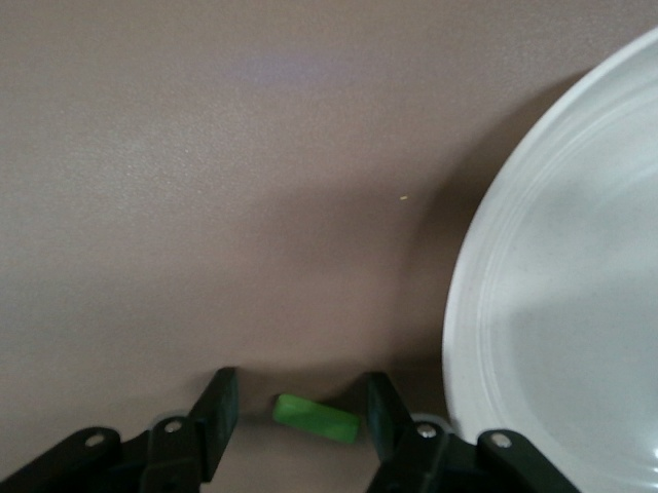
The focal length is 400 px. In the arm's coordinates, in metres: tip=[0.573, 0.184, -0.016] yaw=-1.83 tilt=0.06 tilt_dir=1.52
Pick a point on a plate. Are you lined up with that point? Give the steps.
Plate: at (551, 329)
Going straight down, the gripper lands at: (305, 392)
Error right in the image ≈ 0.089 m
Error up in the image ≈ 0.034 m
Image right, in the arm's axes = (cos(yaw), sin(yaw)) = (cos(-1.83), sin(-1.83)) = (-0.256, -0.967)
Image up, in the arm's axes = (-sin(yaw), cos(yaw)) = (0.967, -0.256)
Move = error right × image right + error up × image up = 0.089 × (-0.256, -0.967) + 0.034 × (0.967, -0.256) = (0.010, -0.095) m
Goal = tip + move = (0.573, 0.184) + (0.010, -0.095) = (0.583, 0.089) m
Length of the move = √(0.010² + (-0.095)²) = 0.096 m
Lined up (within 0.02 m)? 0.096 ≥ 0.02, so no
